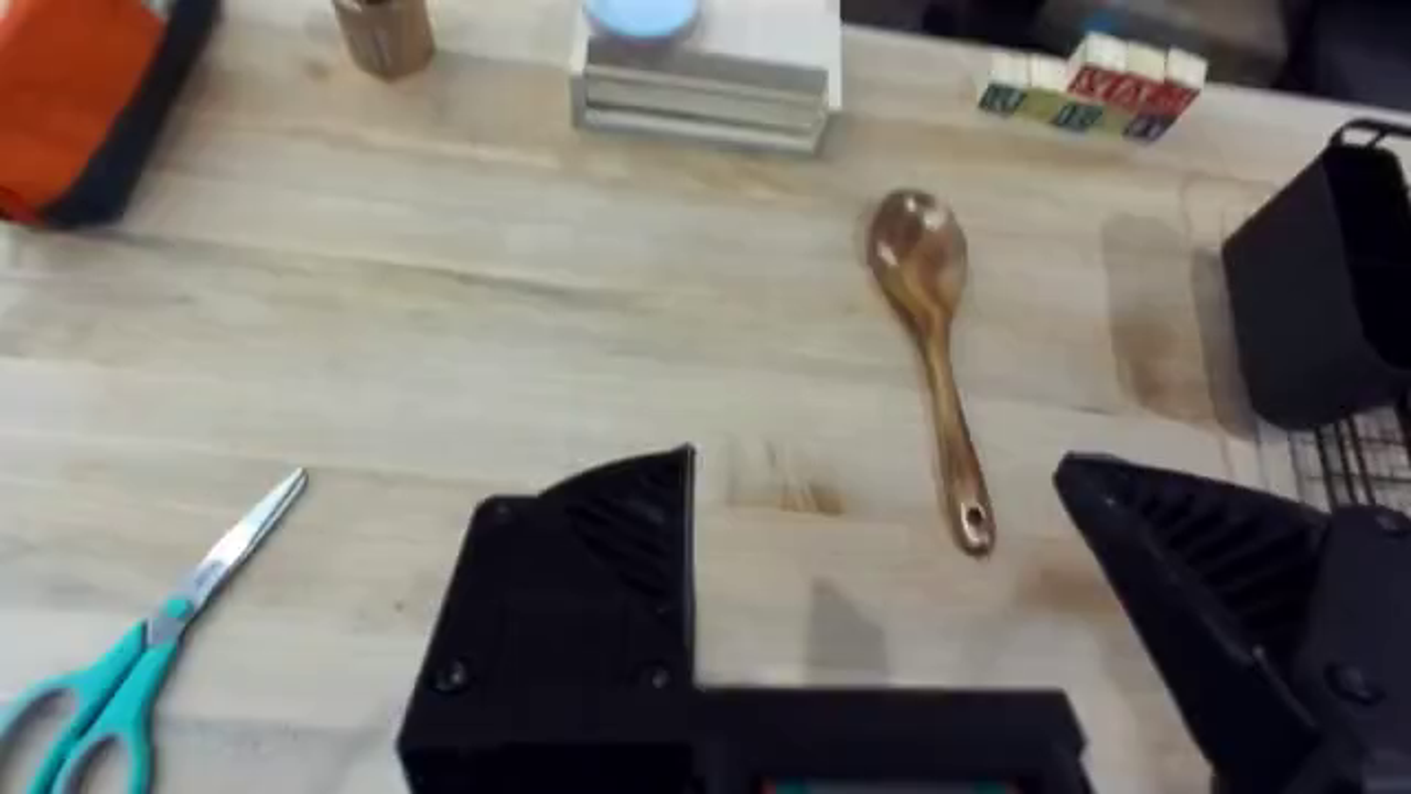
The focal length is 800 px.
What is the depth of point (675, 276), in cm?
53.6
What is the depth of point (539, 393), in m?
0.493
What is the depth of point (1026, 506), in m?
0.509
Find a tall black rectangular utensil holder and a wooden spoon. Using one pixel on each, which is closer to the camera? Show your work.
Tall black rectangular utensil holder: at (1319, 250), depth ≈ 46.9 cm
Wooden spoon: at (918, 263), depth ≈ 54.3 cm
Depths: 46.9 < 54.3
Answer: tall black rectangular utensil holder
